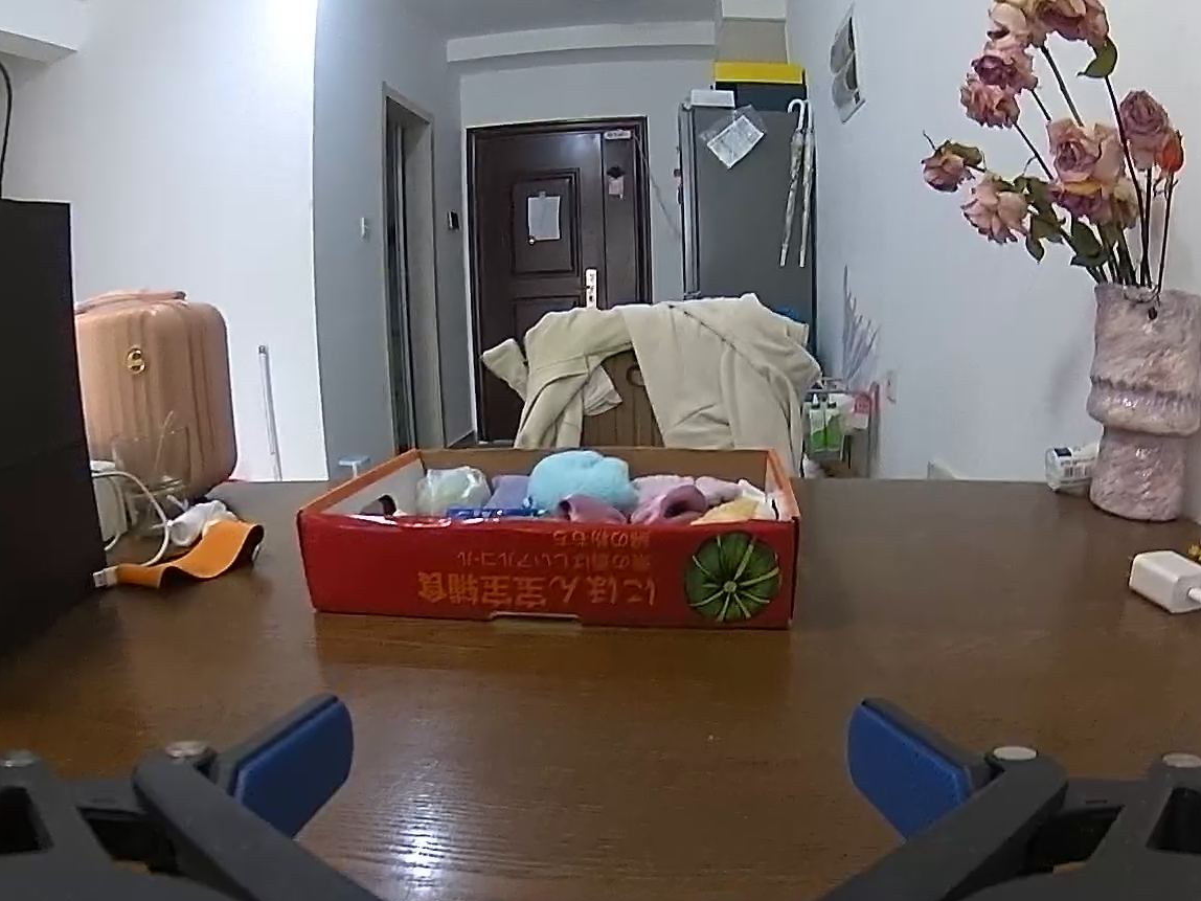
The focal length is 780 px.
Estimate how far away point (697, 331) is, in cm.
132.7
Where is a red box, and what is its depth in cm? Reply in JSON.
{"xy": [731, 576], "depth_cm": 45.9}
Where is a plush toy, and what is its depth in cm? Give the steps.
Pixel: (597, 476)
Edge pixels: (531, 479), (632, 483)
Size in pixels = √((632 - 531)² + (483 - 479)²) = 101 px
Real size ≈ 8.0 cm
Distance = focal length × real size / size in pixels = 780 × 8.0 / 101 = 61.8 cm
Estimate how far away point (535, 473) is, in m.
0.624
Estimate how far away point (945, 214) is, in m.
1.450
